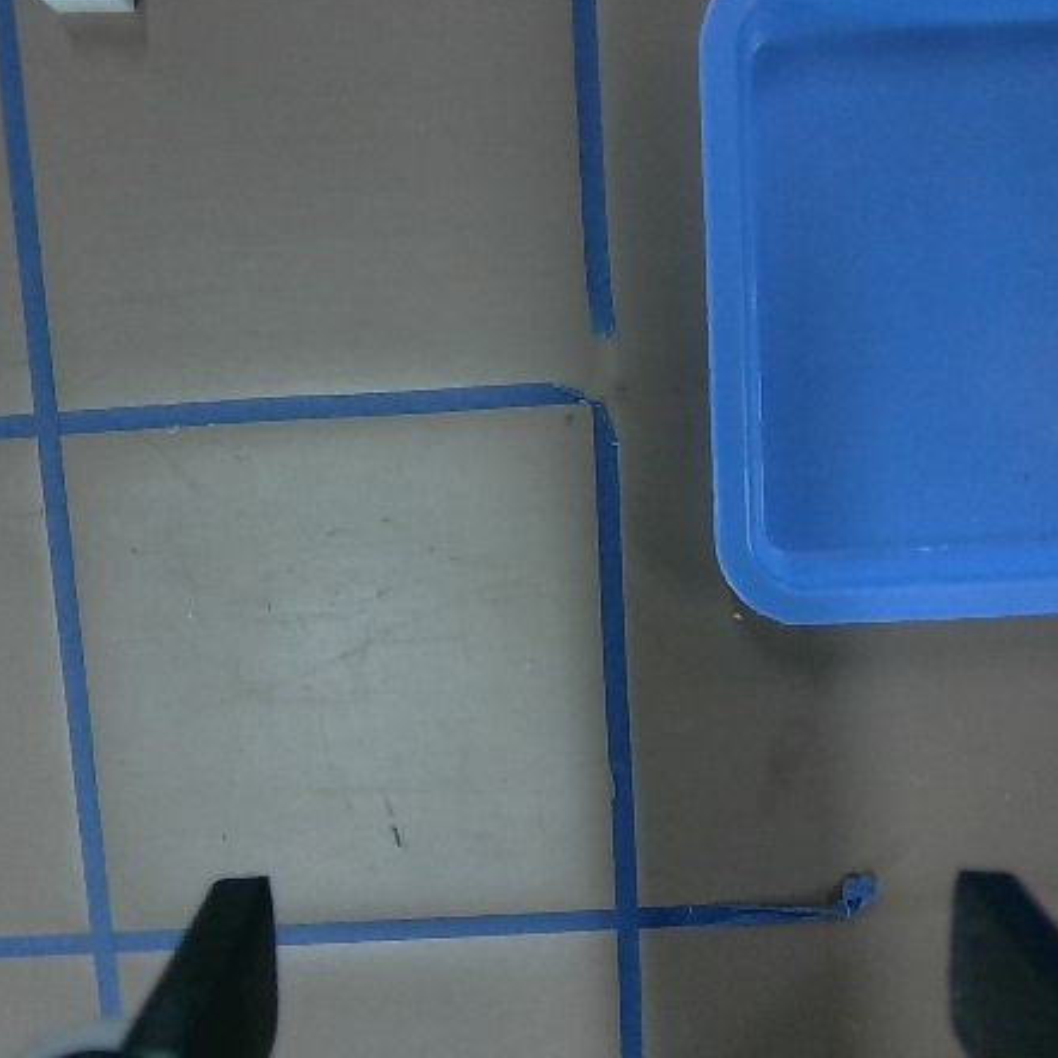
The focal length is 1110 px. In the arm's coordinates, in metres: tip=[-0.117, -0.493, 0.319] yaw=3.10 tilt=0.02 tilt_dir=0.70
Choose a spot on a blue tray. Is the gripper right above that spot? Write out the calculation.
Blue tray: at (996, 159)
Spot straight below the gripper: (575, 526)
Offset right in the image ≈ 0.177 m
Offset up in the image ≈ 0.154 m
Image right, in the arm's axes = (cos(yaw), sin(yaw)) = (cos(3.10), sin(3.10)) = (-0.999, 0.042)
Image up, in the arm's axes = (-sin(yaw), cos(yaw)) = (-0.042, -0.999)
Move = offset right × image right + offset up × image up = 0.177 × (-0.999, 0.042) + 0.154 × (-0.042, -0.999) = (-0.183, -0.146) m
Target = tip + move = (-0.117, -0.493) + (-0.183, -0.146) = (-0.300, -0.639) m
Distance to move = √((-0.183)² + (-0.146)²) = 0.234 m
Lined up (within 0.02 m)? 0.234 ≥ 0.02, so no
